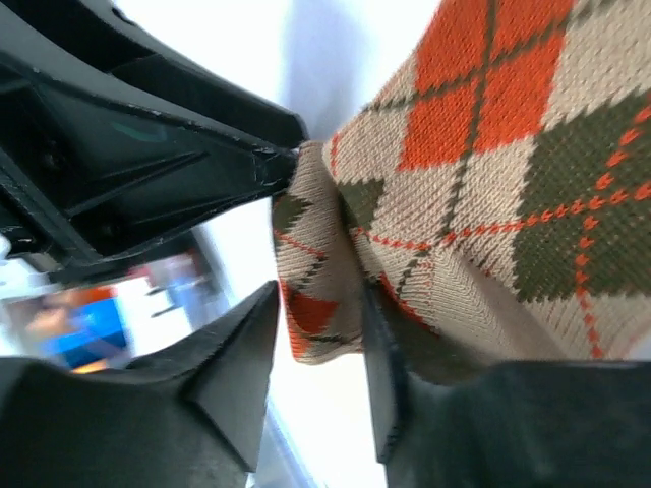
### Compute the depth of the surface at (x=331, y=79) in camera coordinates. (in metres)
Depth: 0.148 metres.

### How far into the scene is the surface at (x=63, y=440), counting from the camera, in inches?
The depth is 1.5 inches.

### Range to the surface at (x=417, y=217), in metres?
About 0.100 metres from the camera.

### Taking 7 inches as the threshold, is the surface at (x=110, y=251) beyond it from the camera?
no

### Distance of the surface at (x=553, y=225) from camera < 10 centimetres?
yes

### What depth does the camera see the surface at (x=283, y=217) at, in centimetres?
I'd estimate 14.3 centimetres.

